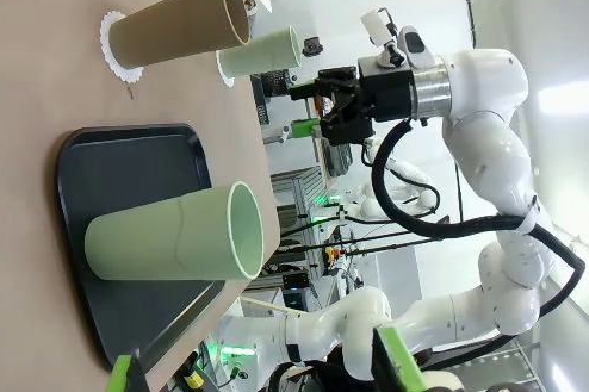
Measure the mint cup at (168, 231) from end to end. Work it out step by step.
True size ≈ 17.1 cm
Opposite edges: (86, 231), (262, 231)
Apparent size = 262 - 86 = 176 px
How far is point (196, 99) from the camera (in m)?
0.717
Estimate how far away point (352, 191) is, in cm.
271.4
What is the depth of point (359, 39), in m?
3.060
